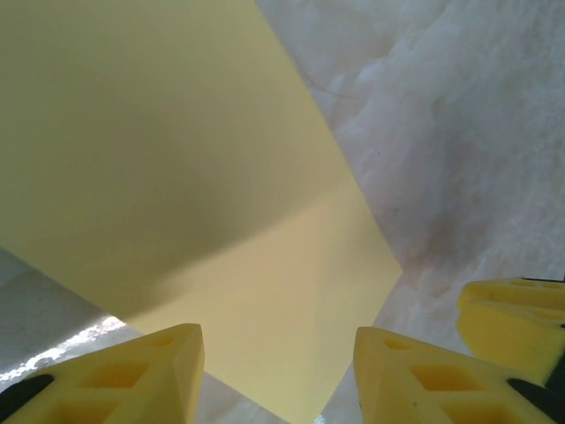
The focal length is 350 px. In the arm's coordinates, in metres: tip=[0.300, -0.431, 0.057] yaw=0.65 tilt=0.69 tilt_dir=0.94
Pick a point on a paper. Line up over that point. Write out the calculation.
Paper: pixel (177, 183)
Spot straight below the gripper: (213, 289)
Offset right in the image ≈ -0.010 m
Offset up in the image ≈ 0.039 m
Image right, in the arm's axes = (cos(yaw), sin(yaw)) = (cos(0.65), sin(0.65)) = (0.796, 0.605)
Image up, in the arm's axes = (-sin(yaw), cos(yaw)) = (-0.605, 0.796)
Move = offset right × image right + offset up × image up = -0.010 × (0.796, 0.605) + 0.039 × (-0.605, 0.796) = (-0.032, 0.025) m
Target = tip + move = (0.300, -0.431) + (-0.032, 0.025) = (0.268, -0.406) m
Length of the move = √((-0.032)² + 0.025²) = 0.041 m
Lined up before moving (within 0.02 m)? 0.041 ≥ 0.02, so no
